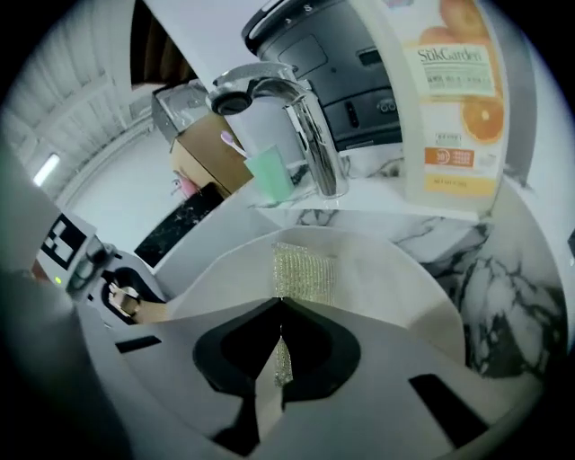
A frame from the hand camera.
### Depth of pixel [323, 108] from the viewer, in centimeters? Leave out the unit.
37.3

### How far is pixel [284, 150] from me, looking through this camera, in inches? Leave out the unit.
27.3

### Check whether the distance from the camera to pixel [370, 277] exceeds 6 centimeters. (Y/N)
Y

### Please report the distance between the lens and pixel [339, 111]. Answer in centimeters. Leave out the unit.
35.6

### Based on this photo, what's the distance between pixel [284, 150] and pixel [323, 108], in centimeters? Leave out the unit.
35.1

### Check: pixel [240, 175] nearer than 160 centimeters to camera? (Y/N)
Y

